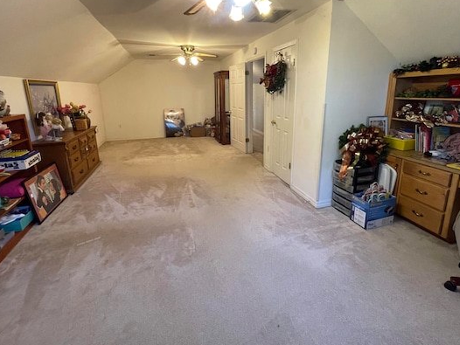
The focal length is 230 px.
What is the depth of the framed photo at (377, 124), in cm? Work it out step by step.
Endpoints: (366, 124), (388, 124)
Actual size ~ 26.6 cm
Size in the image = 388 - 366 = 22 px
Distance = focal length * actual size / size in the image = 230 * 26.6 / 22 = 278.1 cm
